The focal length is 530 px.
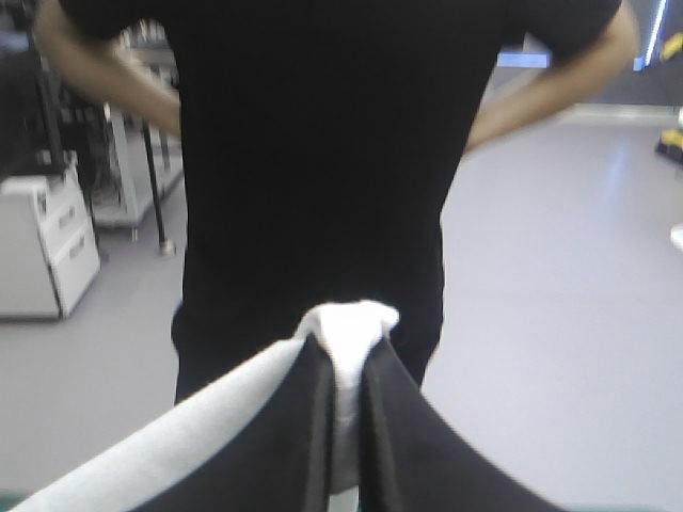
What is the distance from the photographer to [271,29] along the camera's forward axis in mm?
468

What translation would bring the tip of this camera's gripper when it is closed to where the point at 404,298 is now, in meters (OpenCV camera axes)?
(0.080, 0.052, 0.538)

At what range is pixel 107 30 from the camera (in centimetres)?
56.5

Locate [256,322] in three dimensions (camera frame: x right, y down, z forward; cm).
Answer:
(-10.3, 11.3, 65.3)

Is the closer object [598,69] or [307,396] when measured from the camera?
[307,396]

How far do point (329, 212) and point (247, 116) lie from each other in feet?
0.440

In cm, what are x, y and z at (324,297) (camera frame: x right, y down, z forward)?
(-1.8, 7.9, 63.2)

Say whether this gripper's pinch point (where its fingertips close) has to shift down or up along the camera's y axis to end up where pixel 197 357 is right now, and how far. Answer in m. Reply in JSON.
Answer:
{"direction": "down", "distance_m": 0.137}

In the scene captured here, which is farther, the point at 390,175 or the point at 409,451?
the point at 390,175

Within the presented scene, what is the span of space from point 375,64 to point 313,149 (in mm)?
102

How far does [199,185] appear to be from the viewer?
57.8 centimetres

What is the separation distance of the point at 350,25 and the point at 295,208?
0.196 metres

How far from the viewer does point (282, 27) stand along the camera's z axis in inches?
18.38

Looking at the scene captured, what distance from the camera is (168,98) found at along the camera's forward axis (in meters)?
0.627

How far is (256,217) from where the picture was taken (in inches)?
22.73

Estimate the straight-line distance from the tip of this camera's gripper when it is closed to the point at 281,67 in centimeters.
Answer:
40.7

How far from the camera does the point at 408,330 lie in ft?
2.249

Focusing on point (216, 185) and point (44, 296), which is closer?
point (216, 185)

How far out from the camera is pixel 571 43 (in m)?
0.560

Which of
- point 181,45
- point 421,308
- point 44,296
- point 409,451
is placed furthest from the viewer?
point 44,296

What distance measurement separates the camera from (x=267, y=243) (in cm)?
59.5

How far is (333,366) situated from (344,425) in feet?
0.037

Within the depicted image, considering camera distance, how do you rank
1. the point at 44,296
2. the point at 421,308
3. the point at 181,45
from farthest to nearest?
the point at 44,296 > the point at 421,308 > the point at 181,45

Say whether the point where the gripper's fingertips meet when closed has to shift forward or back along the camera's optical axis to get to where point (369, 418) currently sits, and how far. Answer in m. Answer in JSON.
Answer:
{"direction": "back", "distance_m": 0.037}

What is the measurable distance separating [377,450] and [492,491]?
0.017m

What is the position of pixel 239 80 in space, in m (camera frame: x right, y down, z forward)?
(-0.094, -0.141, 0.493)

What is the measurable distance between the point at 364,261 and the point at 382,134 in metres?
0.160
